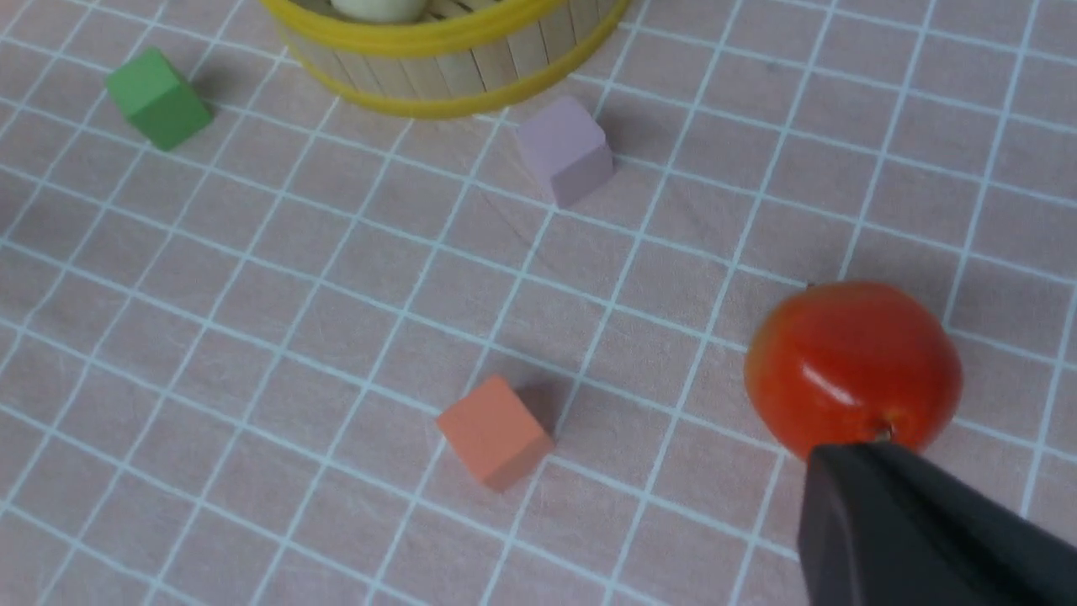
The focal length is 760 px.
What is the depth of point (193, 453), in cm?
38.0
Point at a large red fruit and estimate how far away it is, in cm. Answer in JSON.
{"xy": [851, 363], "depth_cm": 27.6}
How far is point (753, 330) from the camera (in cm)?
36.1
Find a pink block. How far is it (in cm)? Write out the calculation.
Pixel: (566, 154)
Opposite edges: (539, 111), (592, 191)
Span in the image = √((592 - 539)² + (191 - 111)²) = 96 px
True span ≈ 4.8 cm
Depth = focal length · true span / span in the image = 760 · 4.8 / 96 = 38.0 cm
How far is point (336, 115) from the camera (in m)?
0.438
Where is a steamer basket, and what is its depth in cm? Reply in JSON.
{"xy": [454, 66], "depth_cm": 38.4}
